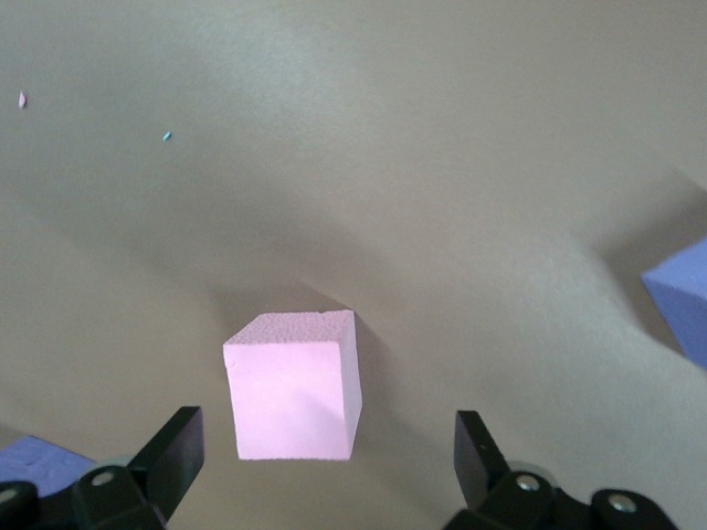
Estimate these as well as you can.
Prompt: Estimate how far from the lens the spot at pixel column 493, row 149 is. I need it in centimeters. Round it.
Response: 24 cm

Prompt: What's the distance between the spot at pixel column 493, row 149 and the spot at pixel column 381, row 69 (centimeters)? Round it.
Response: 8 cm

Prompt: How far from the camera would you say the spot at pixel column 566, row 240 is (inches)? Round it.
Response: 9 in

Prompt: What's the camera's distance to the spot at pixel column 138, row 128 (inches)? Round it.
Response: 10 in

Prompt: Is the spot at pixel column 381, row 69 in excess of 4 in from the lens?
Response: Yep

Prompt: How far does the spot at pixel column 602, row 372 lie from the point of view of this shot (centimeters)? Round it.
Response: 25 cm

